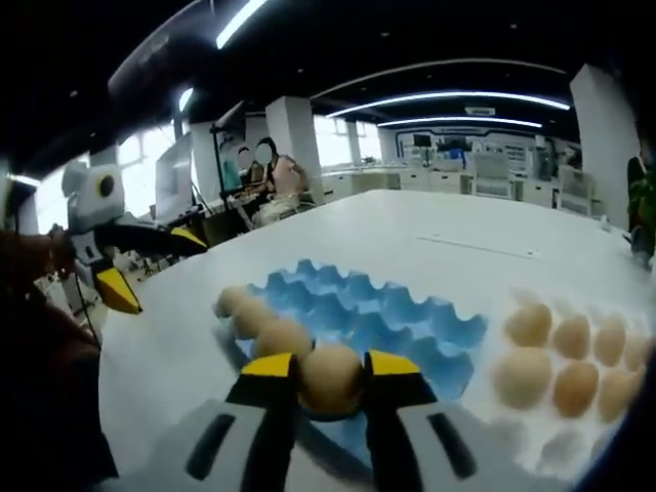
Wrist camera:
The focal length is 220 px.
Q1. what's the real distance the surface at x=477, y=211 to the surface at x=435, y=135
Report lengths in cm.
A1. 654.0 centimetres

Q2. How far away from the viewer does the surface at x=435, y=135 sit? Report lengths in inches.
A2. 209.7 inches

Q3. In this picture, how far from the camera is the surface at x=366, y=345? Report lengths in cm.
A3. 15.5 centimetres

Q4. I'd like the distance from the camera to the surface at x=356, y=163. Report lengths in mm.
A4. 5602 millimetres

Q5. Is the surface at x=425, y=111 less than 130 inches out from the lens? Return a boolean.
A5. False

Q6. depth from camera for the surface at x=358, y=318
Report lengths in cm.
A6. 17.2 centimetres

